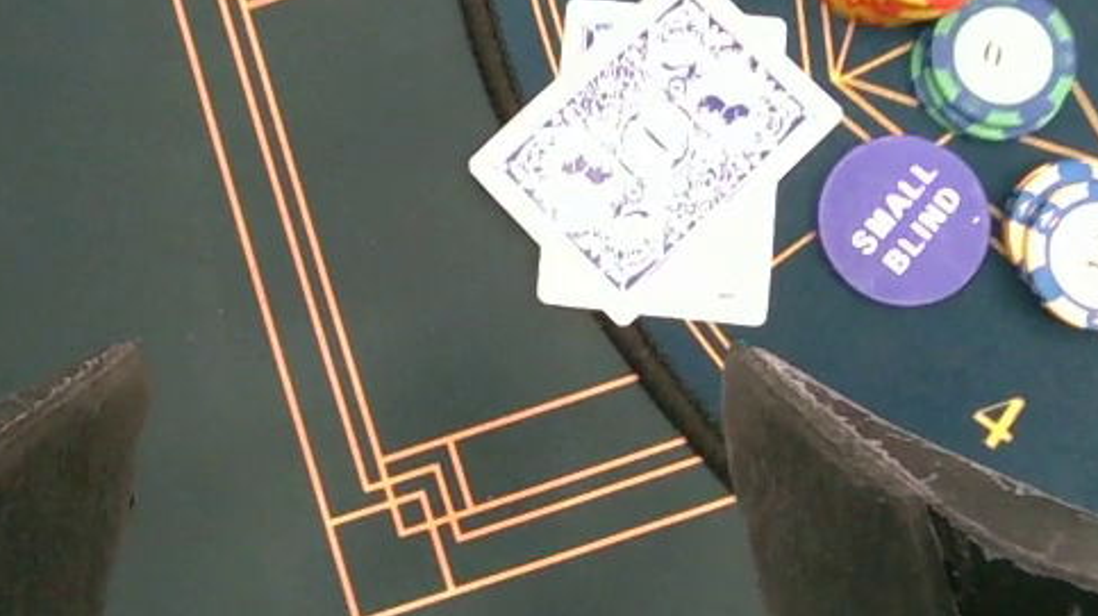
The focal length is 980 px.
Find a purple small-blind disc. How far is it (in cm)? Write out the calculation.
Location: (901, 219)
Edges: (817, 221), (990, 221)
Apparent span = 990 - 817 = 173 px
Physical span ≈ 4.7 cm
Depth = focal length * physical span / apparent span = 980 * 4.7 / 173 = 26.6 cm
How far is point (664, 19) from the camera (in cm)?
28.2
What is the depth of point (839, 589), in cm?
10.2
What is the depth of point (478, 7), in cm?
28.5
